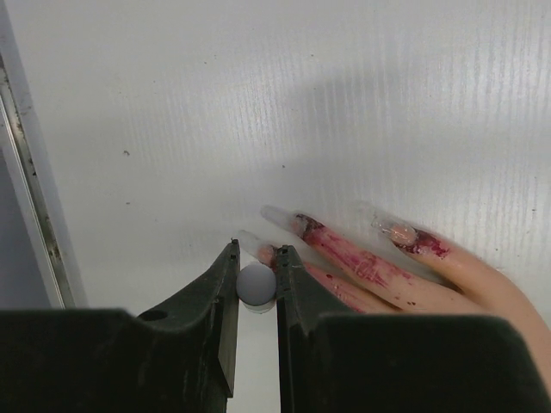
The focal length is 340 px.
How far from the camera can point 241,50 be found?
167 millimetres

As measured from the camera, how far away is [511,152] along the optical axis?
6.59 inches

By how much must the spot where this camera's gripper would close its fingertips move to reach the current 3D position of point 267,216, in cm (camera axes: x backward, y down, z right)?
(-3.8, -1.6, 0.1)

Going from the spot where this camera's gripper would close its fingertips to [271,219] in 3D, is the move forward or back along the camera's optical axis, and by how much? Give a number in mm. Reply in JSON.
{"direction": "forward", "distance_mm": 38}

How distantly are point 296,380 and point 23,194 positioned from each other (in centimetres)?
23.5

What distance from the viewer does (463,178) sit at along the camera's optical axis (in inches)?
6.79

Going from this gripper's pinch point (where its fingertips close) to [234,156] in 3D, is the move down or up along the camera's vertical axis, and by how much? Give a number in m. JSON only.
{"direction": "up", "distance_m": 0.048}

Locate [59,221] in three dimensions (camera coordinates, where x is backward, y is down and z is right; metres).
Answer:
(-0.218, 0.007, -0.142)

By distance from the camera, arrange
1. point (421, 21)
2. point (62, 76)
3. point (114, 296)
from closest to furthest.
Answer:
point (421, 21) → point (62, 76) → point (114, 296)

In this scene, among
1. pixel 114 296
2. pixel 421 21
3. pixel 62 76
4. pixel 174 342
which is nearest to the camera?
pixel 174 342

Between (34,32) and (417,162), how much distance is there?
210 mm

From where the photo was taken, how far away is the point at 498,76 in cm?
15.9

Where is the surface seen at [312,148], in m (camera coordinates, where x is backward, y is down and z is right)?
(-0.176, -0.032, 0.018)

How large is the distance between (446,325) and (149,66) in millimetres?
183

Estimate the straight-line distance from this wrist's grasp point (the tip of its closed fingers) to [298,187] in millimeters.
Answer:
48

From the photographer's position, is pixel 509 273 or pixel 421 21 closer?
pixel 421 21

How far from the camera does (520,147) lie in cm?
16.7

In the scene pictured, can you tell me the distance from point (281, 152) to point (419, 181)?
7.4 cm

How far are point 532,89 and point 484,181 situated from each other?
0.047 metres

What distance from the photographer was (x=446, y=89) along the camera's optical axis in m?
0.163

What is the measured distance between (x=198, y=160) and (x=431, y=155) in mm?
122

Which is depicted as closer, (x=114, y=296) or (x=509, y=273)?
(x=509, y=273)

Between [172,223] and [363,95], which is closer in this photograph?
[363,95]

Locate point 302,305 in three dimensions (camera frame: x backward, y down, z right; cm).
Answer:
(-8.2, 2.3, 0.6)

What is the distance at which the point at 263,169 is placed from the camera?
0.593 ft

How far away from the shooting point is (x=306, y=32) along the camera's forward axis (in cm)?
16.2

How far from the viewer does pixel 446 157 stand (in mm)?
171
